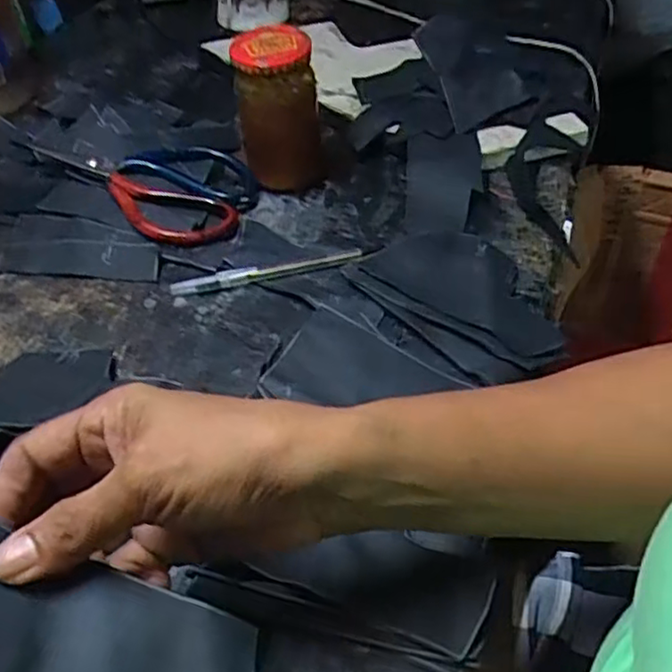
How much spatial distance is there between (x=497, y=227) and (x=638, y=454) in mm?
265

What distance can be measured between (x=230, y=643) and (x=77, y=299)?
0.307 m

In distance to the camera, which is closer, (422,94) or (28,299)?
(28,299)

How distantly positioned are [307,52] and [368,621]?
1.216 feet

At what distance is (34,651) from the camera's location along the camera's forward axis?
0.691ft

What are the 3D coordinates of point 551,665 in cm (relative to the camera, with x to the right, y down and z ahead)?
(10.7, 16.3, 33.3)

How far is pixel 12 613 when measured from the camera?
0.215 meters

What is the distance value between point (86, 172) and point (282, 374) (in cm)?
25.3

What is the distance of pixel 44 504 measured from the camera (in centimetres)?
24.5

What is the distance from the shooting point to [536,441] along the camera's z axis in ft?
0.841

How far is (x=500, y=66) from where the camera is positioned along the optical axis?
56.3cm

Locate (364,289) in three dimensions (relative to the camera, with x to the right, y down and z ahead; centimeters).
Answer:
(1.9, -3.1, 44.3)

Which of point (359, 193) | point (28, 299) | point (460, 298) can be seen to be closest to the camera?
point (460, 298)

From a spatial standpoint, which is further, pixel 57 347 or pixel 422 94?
pixel 422 94

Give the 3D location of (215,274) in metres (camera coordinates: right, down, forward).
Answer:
(-0.084, -0.043, 0.467)

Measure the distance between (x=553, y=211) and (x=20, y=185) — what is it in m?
0.420

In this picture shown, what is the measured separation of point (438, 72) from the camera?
0.566 metres

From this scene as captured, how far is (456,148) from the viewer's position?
53.3 cm

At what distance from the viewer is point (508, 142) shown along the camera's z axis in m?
0.549

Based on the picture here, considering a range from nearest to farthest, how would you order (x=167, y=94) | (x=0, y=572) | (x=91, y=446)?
1. (x=0, y=572)
2. (x=91, y=446)
3. (x=167, y=94)

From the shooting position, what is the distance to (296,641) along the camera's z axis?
0.970 ft

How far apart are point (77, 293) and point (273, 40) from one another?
0.224 meters
